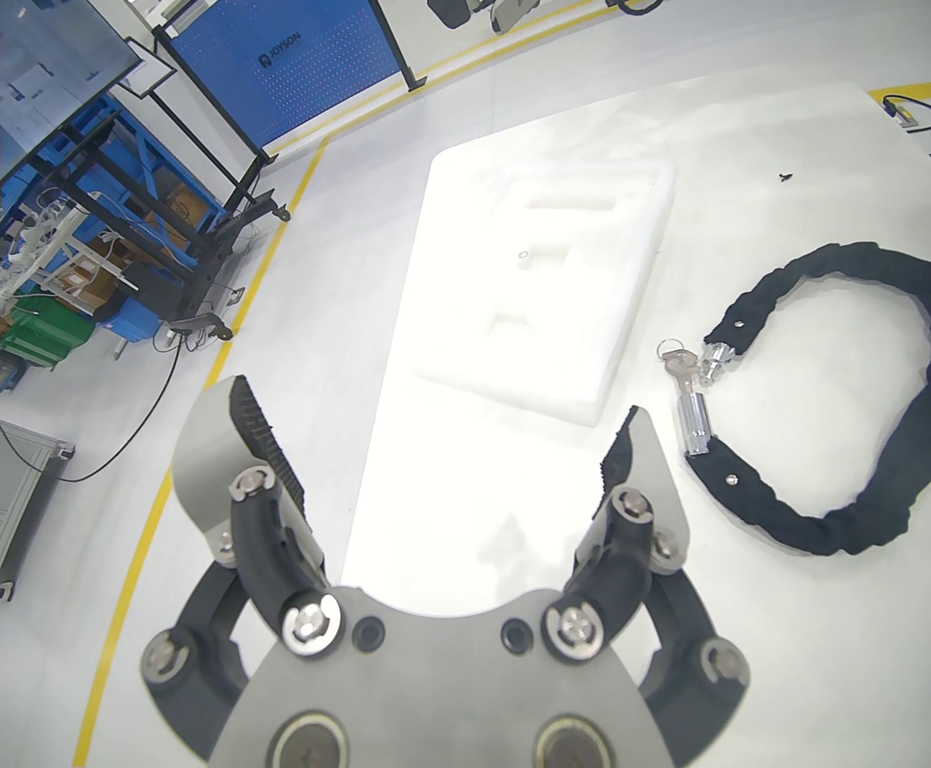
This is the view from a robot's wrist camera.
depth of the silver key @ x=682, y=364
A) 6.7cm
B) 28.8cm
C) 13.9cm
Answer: B) 28.8cm
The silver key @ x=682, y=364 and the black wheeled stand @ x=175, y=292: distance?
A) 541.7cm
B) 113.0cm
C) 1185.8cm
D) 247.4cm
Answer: D) 247.4cm
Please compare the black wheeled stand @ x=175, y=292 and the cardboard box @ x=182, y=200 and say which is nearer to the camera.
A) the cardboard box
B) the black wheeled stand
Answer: B) the black wheeled stand
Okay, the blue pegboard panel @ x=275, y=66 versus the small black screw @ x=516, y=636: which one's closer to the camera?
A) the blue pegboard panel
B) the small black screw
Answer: B) the small black screw
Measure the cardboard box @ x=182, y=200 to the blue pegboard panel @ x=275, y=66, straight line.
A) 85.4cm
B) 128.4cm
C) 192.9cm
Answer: B) 128.4cm
